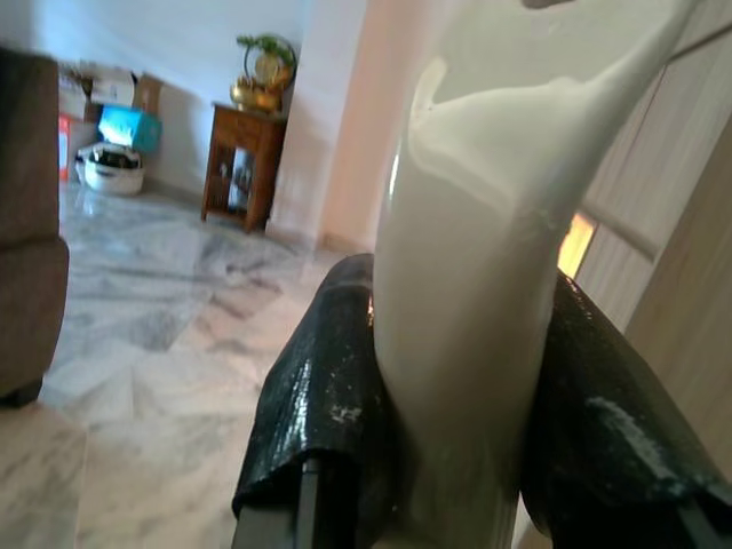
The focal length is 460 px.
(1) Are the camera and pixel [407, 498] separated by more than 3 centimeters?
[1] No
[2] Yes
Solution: [2] Yes
